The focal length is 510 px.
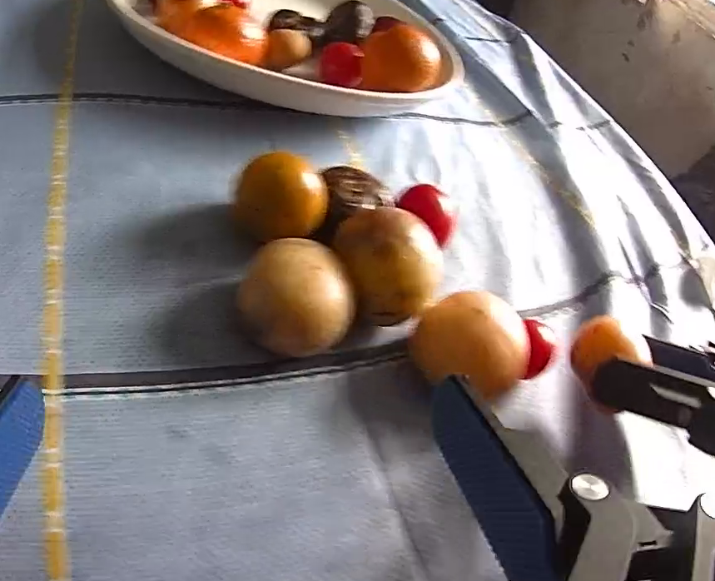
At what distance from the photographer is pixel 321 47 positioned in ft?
1.042

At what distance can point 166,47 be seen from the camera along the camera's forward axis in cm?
23.2

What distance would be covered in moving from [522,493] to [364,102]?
223 mm

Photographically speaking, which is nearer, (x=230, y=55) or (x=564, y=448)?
(x=564, y=448)

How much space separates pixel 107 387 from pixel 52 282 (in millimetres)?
48

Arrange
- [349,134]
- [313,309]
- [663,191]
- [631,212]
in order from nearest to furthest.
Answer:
1. [313,309]
2. [349,134]
3. [631,212]
4. [663,191]

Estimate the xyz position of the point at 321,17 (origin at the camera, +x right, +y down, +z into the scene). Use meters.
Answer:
(-0.022, -0.233, 0.395)

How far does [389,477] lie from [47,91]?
0.248 metres

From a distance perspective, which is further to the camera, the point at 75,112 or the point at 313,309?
the point at 75,112

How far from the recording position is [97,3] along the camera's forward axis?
302 millimetres

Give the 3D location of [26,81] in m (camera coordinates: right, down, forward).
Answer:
(-0.176, -0.114, 0.219)

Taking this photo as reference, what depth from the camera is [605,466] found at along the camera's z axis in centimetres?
20.0

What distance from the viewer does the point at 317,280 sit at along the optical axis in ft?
0.567

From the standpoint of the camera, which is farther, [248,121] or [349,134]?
[349,134]

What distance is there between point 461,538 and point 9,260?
19.1 cm

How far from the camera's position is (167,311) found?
0.175 metres

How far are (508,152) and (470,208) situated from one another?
0.097 m

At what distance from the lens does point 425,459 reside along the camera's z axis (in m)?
0.177

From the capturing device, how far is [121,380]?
0.499 feet

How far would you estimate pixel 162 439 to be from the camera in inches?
5.75

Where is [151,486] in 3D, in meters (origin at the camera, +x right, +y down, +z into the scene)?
(-0.058, 0.060, 0.135)

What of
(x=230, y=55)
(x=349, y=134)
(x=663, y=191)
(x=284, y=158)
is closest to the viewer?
(x=284, y=158)

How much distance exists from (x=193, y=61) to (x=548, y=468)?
0.243 m
